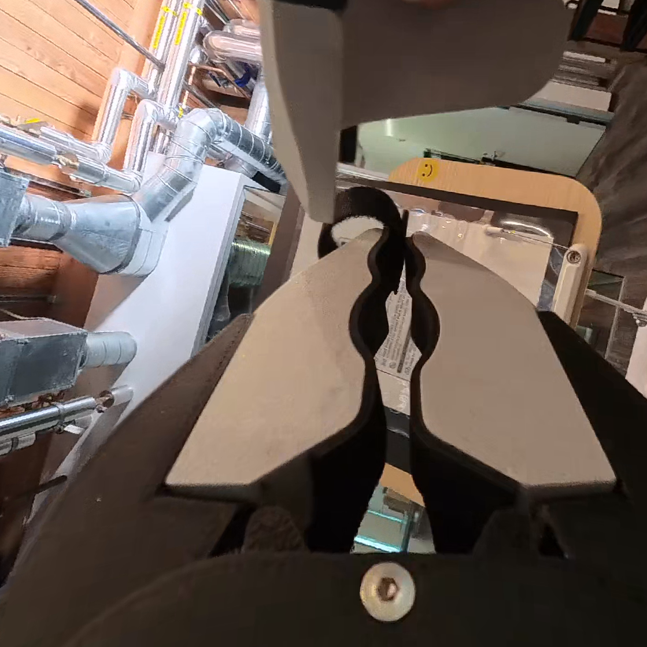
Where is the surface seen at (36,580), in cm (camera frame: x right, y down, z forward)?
(-3.1, 2.8, 6.4)

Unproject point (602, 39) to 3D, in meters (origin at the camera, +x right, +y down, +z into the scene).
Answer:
(1.638, -1.671, 2.297)

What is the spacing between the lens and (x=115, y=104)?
2753 mm

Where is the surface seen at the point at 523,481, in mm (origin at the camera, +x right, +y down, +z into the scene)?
(28, 21, 64)

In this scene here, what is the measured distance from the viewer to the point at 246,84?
12.222ft

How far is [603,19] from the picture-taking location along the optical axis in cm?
220.7

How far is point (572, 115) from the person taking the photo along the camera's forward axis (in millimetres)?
3602

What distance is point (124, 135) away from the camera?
3.190 m

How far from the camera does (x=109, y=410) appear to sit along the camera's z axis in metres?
3.278

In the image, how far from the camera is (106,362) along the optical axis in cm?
301.1

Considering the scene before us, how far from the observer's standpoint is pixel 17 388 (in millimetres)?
2448

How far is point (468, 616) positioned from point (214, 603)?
0.086 feet

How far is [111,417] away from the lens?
10.761 ft
